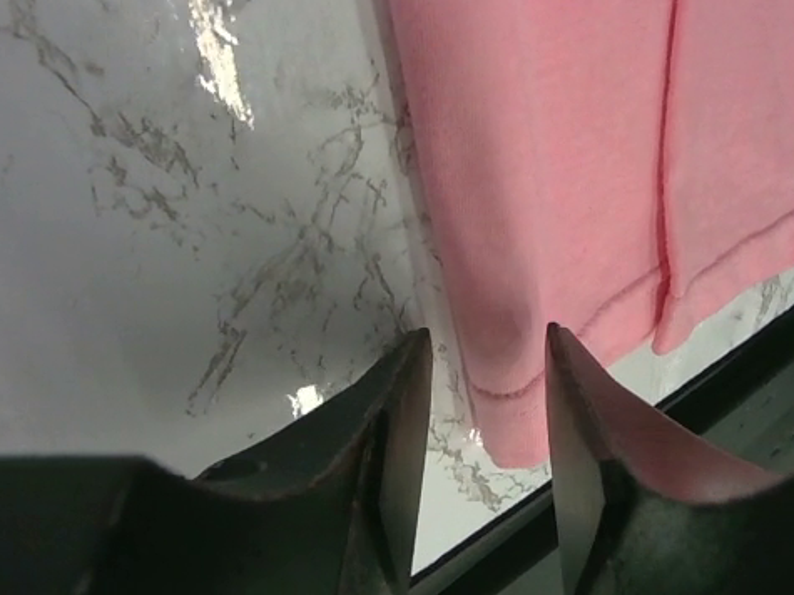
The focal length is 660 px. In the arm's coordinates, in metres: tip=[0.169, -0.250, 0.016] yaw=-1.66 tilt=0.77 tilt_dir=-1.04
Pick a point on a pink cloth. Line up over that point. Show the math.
Pink cloth: at (646, 47)
Where the gripper would land: (477, 340)
Error right in the image ≈ 0.052 m
Error up in the image ≈ 0.059 m
Image right, in the arm's axes = (cos(yaw), sin(yaw)) = (cos(-1.66), sin(-1.66)) = (-0.089, -0.996)
Image up, in the arm's axes = (-sin(yaw), cos(yaw)) = (0.996, -0.089)
Move = error right · image right + error up · image up = 0.052 · (-0.089, -0.996) + 0.059 · (0.996, -0.089) = (0.054, -0.057) m
Target = tip + move = (0.169, -0.250) + (0.054, -0.057) = (0.223, -0.307) m
Distance to move = √(0.054² + (-0.057)²) = 0.079 m
Lined up before the move (within 0.02 m)? 0.079 ≥ 0.02, so no
